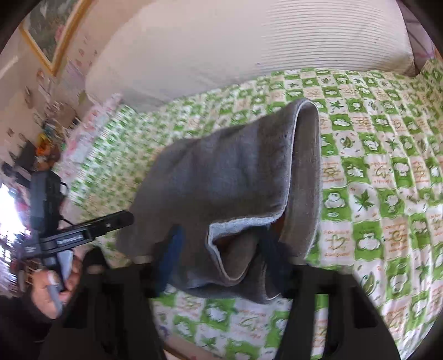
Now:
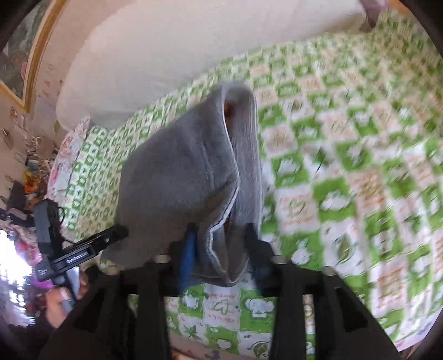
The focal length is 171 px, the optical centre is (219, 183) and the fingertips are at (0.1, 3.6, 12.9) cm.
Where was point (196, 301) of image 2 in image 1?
[222, 315]
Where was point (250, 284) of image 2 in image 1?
[285, 306]
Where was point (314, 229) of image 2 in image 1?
[349, 265]
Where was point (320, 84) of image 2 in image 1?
[370, 124]
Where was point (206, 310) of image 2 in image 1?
[232, 324]
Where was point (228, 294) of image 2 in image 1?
[260, 312]
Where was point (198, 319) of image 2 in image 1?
[221, 331]
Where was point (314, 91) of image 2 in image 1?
[365, 130]
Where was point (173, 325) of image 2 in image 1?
[188, 333]
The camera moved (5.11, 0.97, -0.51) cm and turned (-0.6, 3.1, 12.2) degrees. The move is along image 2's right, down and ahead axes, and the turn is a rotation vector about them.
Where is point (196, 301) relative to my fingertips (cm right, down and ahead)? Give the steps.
Same point in image 1: (222, 315)
Lens distortion: too large to triangulate
Estimated depth ≈ 15.1 cm
Right of the camera ≈ -2.5 cm
Down from the camera ≈ 12.8 cm
From the fingertips = (right, down, depth) - fingertips = (-2.5, 12.8, 15.1) - (0.1, 3.6, 12.9) = (-2.6, 9.2, 2.2) cm
Between the fingers? no
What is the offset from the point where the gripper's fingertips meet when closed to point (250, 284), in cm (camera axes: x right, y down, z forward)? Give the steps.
Same point in image 1: (285, 306)
Lens distortion: too large to triangulate
Estimated depth ≈ 13.2 cm
Right of the camera ≈ 2.8 cm
Down from the camera ≈ 9.1 cm
From the fingertips = (right, down, depth) - fingertips = (2.8, 9.1, 13.2) - (0.1, 3.6, 12.9) = (2.7, 5.5, 0.3) cm
Between the fingers? no
